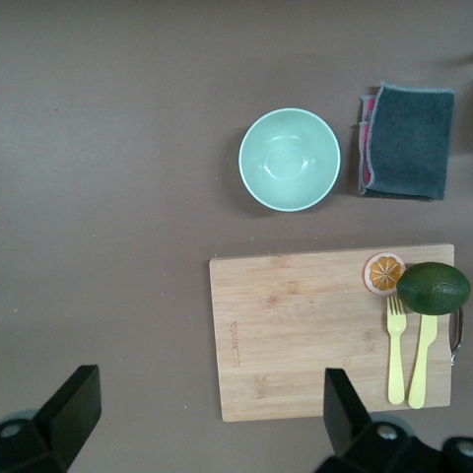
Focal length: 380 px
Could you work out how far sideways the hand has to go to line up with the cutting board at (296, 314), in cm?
right: 8.9 centimetres

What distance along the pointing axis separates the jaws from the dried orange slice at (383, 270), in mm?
339 millimetres

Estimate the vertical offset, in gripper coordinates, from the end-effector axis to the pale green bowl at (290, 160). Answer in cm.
up: 12.1 centimetres

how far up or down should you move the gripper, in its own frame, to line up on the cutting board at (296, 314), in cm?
down: 8.5 centimetres

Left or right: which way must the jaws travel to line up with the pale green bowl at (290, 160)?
right

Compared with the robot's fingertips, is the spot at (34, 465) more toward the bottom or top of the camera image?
bottom

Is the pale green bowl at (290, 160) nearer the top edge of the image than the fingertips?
yes

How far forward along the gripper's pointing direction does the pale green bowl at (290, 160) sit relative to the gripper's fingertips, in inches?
13.4 inches

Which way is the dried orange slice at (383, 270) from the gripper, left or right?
right

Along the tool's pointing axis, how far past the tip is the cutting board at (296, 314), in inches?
13.6 inches

